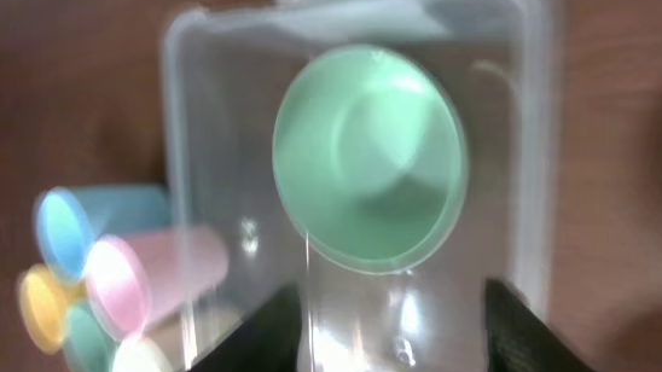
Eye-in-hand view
<question>If the container at 457,13 swapped spots with whatever lies at the centre of the frame, would the container at 457,13 head right or left?
[a] left
[b] right</question>
<answer>a</answer>
<question>Would turning the camera right swing it toward or away from the pink cup at 138,283?
[a] toward
[b] away from</question>
<answer>b</answer>
<question>If someone meant to list the blue cup at 79,213 and the green cup at 371,167 from left to right but mistakenly went right to left, which would they name first, the green cup at 371,167 or the blue cup at 79,213?
[a] the green cup
[b] the blue cup</question>
<answer>a</answer>
<question>If the image gets a direction arrow showing which way the gripper must move to reach the blue cup at 79,213, does it point right or left?
[a] right
[b] left</question>
<answer>b</answer>
<question>If the robot's leftward approach in the camera view was meant to end in line with the pink cup at 138,283, which error did it make, stopped short or overshot?
[a] overshot
[b] stopped short</question>
<answer>b</answer>
